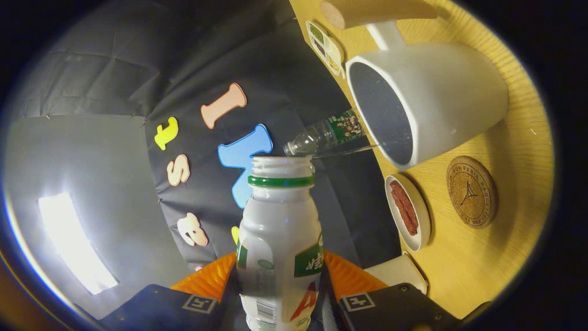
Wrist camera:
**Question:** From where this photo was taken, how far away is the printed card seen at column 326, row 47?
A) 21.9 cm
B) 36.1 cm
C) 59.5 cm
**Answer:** B)

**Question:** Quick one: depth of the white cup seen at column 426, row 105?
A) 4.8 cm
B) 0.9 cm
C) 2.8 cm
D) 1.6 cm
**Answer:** A)

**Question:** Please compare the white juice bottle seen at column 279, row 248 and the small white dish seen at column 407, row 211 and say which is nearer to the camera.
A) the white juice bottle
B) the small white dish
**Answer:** A)

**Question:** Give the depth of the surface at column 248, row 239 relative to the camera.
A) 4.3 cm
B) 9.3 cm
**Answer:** B)

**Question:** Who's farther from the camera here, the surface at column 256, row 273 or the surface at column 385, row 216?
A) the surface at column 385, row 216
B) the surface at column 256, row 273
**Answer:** A)

